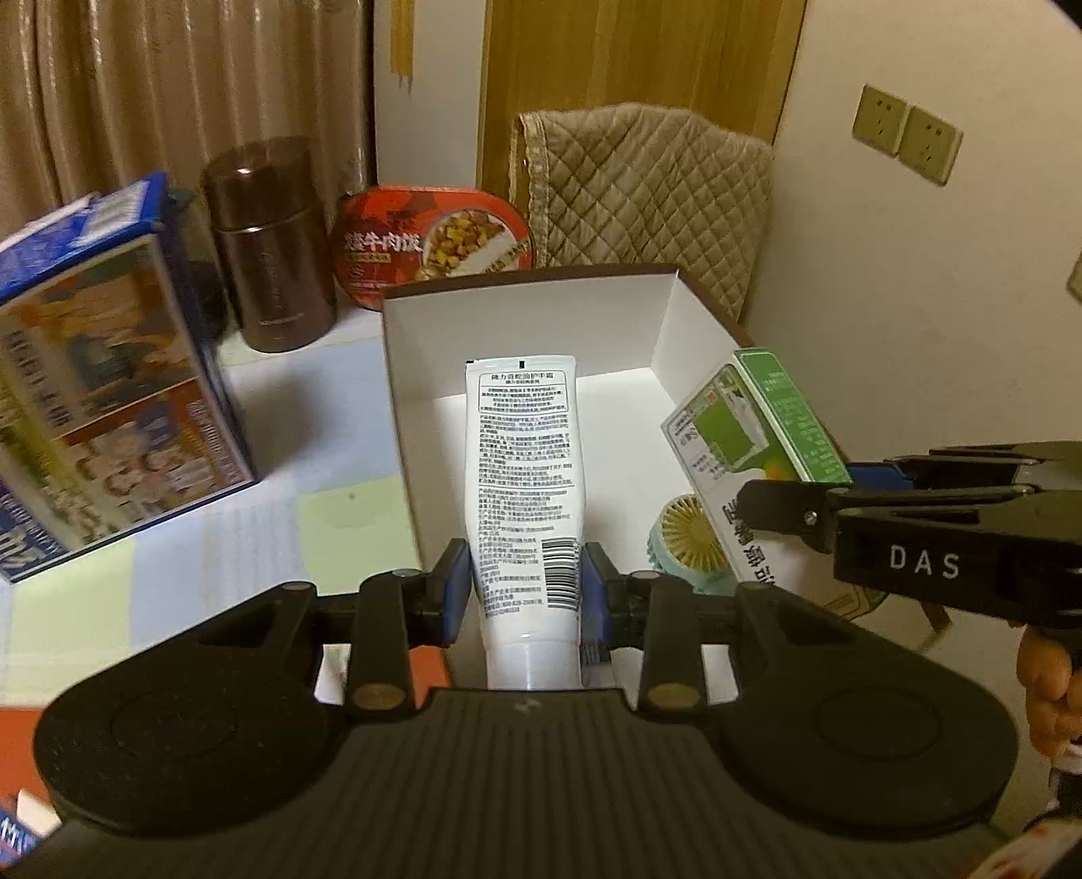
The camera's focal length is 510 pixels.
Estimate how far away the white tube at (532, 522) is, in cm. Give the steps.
Actual size ≈ 3.6 cm
Edges: (466, 524), (582, 522)
Size in pixels = √((582 − 466)² + (524 − 522)²) = 116 px
Distance = focal length × actual size ÷ size in pixels = 510 × 3.6 ÷ 116 = 15.8 cm
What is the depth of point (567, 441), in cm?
16.9
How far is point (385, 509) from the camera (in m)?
0.351
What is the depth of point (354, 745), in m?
0.050
